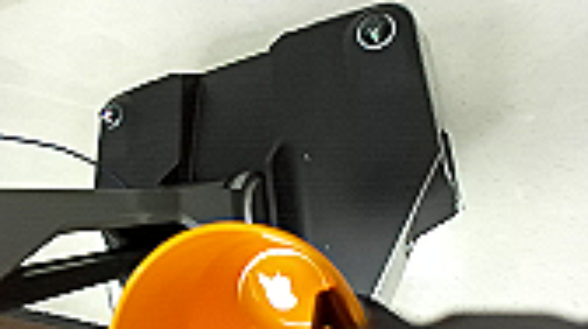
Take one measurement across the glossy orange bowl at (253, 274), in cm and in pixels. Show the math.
Physical size ≈ 8.8 cm
Edge pixels: (131, 274), (341, 274)
Size in the image = 341 - 131 = 210 px
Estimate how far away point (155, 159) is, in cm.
58.5
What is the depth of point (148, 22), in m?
0.902
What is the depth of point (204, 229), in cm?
13.6
